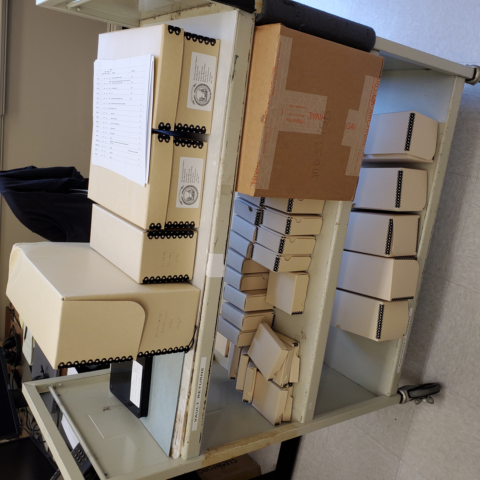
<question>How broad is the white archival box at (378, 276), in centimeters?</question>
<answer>About 11.3 centimeters.</answer>
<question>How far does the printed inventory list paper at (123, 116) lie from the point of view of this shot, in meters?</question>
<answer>It's 1.512 meters away.</answer>
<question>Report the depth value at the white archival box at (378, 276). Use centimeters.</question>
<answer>About 181.9 centimeters.</answer>
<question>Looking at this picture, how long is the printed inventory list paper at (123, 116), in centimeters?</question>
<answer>around 26.8 centimeters</answer>
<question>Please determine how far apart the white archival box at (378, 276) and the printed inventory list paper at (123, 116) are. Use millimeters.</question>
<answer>Approximately 812 millimeters.</answer>
